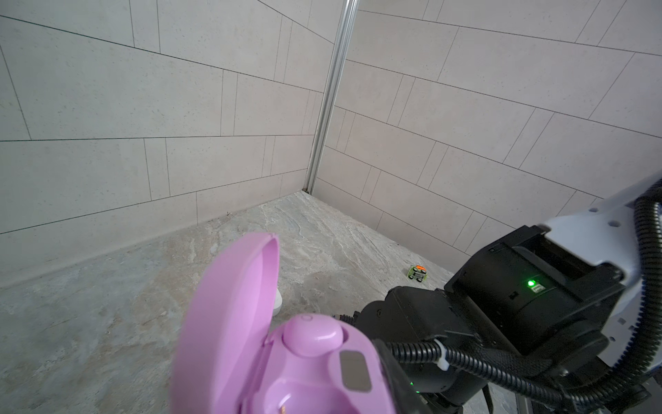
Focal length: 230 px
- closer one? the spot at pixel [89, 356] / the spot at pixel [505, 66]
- The spot at pixel [89, 356].
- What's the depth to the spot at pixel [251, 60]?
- 21.3 inches.
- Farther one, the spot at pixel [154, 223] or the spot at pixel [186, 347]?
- The spot at pixel [154, 223].
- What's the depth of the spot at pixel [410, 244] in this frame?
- 32.0 inches.
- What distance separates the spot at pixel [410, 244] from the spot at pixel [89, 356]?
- 31.5 inches.
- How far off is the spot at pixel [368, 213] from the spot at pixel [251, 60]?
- 22.8 inches.
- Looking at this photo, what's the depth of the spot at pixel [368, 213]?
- 34.3 inches.
